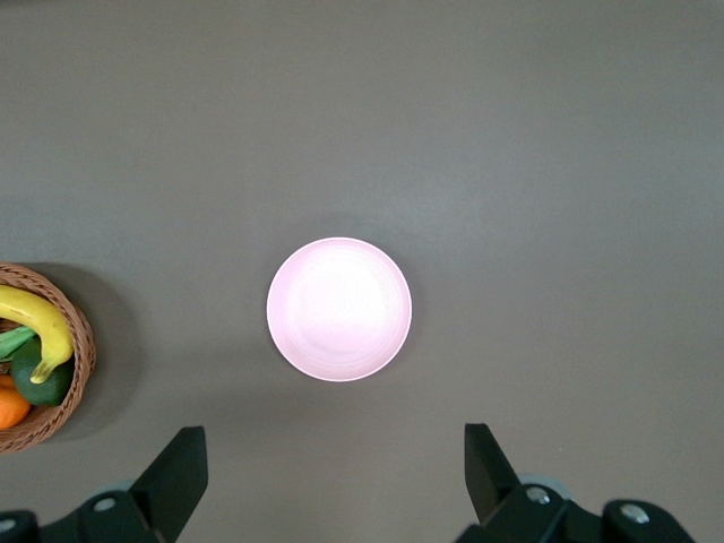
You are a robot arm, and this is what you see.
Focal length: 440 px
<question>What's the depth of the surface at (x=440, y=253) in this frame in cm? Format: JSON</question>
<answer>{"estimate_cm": 62.4}</answer>
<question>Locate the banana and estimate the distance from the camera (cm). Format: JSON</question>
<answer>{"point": [40, 322], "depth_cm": 54.4}</answer>
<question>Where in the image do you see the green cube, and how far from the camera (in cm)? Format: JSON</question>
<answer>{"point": null, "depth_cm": null}</answer>
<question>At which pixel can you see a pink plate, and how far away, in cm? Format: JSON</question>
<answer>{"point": [338, 309], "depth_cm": 61.5}</answer>
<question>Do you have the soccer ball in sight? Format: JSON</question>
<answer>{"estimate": false}</answer>
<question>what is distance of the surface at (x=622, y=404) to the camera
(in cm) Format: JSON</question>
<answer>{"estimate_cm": 63.7}</answer>
